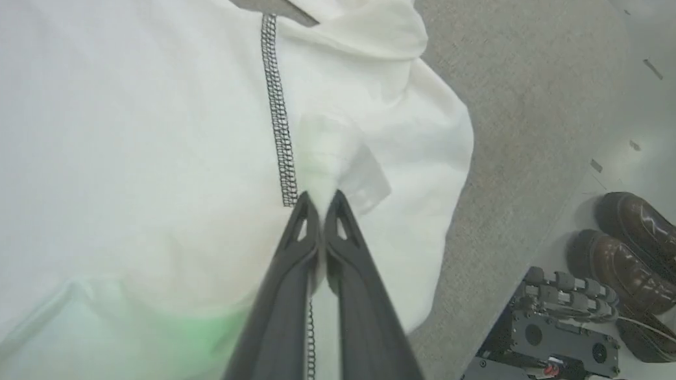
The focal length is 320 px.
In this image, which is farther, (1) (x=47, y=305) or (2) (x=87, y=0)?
(2) (x=87, y=0)

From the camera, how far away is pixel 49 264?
12.7 centimetres

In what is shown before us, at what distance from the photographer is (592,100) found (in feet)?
0.888

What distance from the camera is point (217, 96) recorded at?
0.535 feet

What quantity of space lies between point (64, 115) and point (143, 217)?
63 mm

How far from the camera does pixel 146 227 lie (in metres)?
0.142

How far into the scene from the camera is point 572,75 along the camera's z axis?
26.7 cm

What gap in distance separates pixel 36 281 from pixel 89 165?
5.5 cm

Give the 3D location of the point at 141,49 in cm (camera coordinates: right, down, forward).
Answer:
(-10.3, -7.4, 15.5)

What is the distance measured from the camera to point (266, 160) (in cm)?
16.2

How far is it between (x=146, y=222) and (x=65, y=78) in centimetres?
8.2

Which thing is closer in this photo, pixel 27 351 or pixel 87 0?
pixel 27 351

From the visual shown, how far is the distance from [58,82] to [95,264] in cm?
9.0

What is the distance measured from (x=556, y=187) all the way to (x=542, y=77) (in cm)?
8.6

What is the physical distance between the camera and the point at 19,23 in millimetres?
132

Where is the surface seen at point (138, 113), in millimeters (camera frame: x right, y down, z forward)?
(-102, -39, 153)

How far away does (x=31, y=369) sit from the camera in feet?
0.378

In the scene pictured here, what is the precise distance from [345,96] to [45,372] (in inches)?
7.36

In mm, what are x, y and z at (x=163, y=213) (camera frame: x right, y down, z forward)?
(-83, 11, 146)

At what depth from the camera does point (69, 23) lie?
0.141 meters

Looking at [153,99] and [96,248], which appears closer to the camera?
[96,248]
